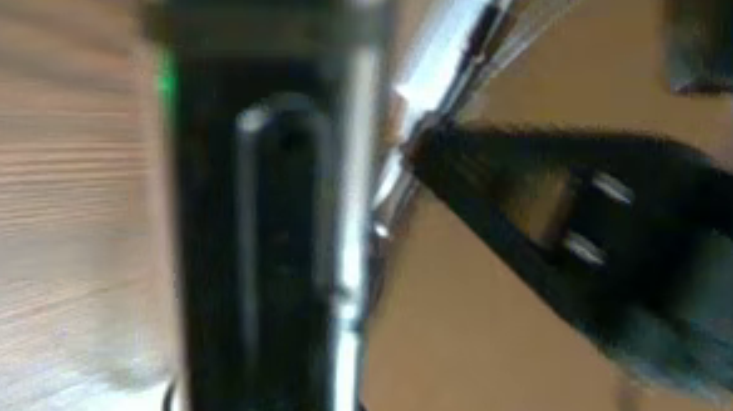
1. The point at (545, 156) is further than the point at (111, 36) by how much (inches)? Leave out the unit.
3.0
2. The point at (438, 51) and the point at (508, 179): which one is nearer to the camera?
point at (508, 179)
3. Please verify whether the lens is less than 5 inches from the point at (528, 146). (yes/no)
No.
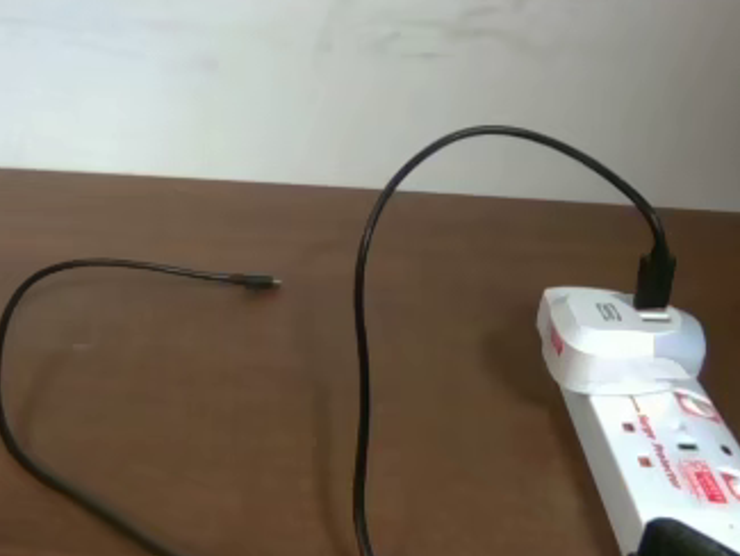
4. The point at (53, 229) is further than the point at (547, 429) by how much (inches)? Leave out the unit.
5.2
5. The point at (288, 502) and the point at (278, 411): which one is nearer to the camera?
point at (288, 502)
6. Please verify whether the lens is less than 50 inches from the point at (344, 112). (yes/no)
Yes.
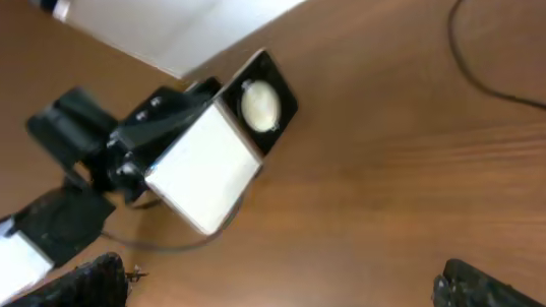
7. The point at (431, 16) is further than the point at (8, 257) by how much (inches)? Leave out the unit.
6.7
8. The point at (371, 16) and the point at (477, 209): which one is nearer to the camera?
point at (477, 209)
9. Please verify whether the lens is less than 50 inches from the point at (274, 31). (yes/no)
Yes.
